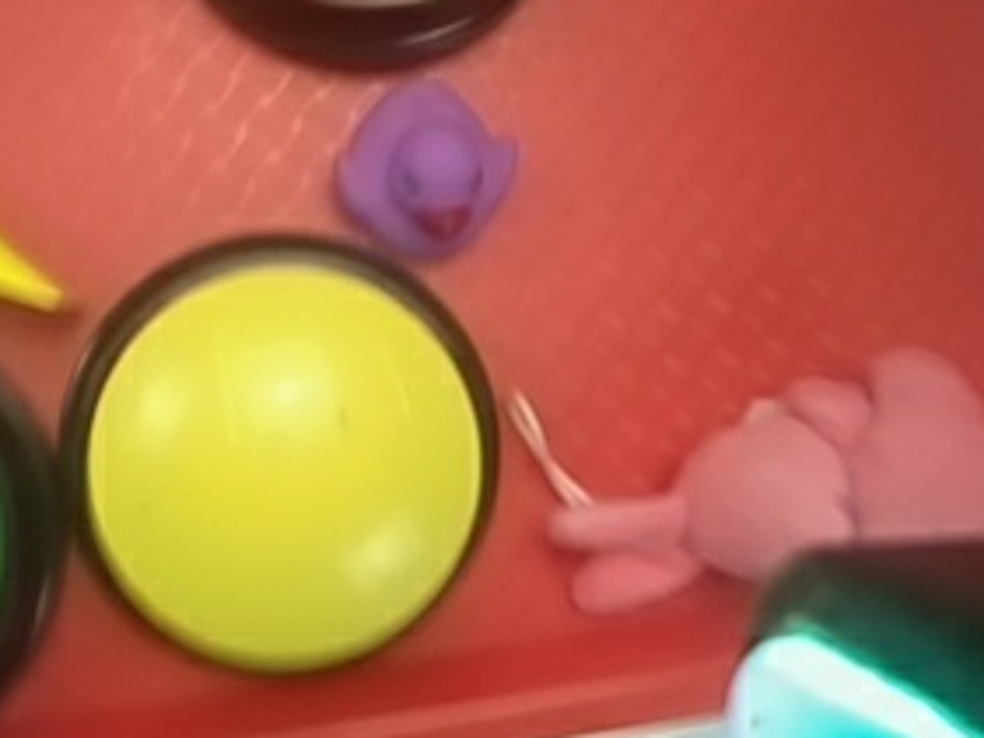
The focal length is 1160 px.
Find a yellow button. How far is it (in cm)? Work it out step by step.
Location: (288, 456)
Endpoints: (287, 253), (287, 669)
Span in the image = 669 - 253 = 416 px
Physical span ~ 7.5 cm
Depth = focal length * physical span / span in the image = 1160 * 7.5 / 416 = 20.9 cm
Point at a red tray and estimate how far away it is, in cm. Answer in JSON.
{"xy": [810, 75], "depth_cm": 25.2}
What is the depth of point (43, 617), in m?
0.223
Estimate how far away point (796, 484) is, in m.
0.213
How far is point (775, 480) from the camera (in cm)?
21.4
